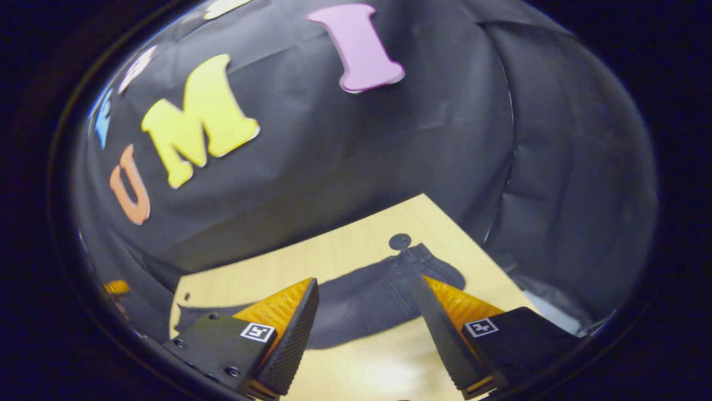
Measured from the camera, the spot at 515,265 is 70.0 cm away.
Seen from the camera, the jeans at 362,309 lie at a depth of 31.9 cm.
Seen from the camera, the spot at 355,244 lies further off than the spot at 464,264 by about 16.4 cm.
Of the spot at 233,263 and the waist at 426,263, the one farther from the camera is the spot at 233,263.
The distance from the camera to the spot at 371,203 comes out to 56.6 cm.
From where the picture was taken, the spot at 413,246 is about 40.9 cm away.
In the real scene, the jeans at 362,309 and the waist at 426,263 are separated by 16.3 cm, point to point.
